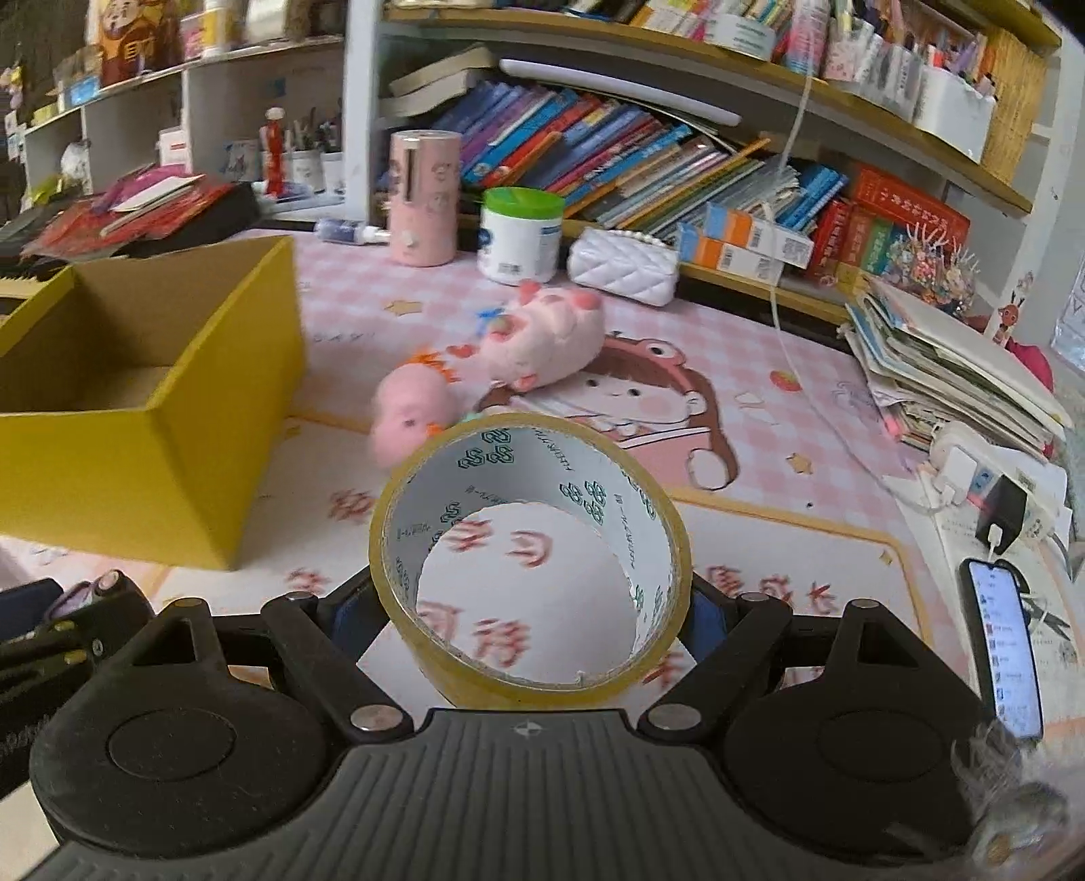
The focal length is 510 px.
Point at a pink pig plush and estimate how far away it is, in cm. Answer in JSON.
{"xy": [551, 335], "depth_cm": 37.2}
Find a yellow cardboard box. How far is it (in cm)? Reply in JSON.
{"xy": [148, 380], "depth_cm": 35.7}
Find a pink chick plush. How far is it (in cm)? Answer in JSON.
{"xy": [416, 405], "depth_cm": 30.5}
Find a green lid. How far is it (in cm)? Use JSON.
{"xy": [525, 203], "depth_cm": 49.8}
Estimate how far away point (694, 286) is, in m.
0.601
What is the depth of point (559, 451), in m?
0.146
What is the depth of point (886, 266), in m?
0.602
